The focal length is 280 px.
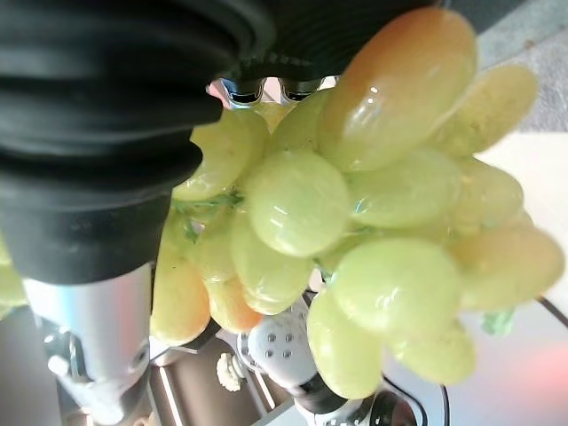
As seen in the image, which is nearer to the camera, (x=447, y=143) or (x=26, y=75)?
(x=26, y=75)

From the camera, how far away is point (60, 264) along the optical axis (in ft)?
0.167

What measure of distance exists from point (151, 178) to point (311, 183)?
0.039 metres

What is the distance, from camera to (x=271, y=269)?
89mm

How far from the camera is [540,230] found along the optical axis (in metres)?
0.082

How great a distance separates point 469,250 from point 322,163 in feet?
0.155

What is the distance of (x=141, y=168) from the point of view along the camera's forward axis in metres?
0.050

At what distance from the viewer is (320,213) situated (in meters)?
0.075

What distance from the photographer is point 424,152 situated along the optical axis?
8.6 centimetres

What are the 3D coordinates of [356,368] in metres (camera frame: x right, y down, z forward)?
(0.029, 0.048, 0.098)

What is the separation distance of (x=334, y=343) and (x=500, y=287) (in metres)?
0.050

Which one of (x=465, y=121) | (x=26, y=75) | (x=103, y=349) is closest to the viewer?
(x=26, y=75)

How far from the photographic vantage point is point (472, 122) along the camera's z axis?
0.295 ft

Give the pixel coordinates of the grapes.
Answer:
(355, 231)

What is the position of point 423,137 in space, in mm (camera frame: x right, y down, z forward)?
(39, -24, 74)

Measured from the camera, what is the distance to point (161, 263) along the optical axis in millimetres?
96

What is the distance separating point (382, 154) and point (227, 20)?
0.047 m

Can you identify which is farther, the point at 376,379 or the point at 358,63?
the point at 376,379
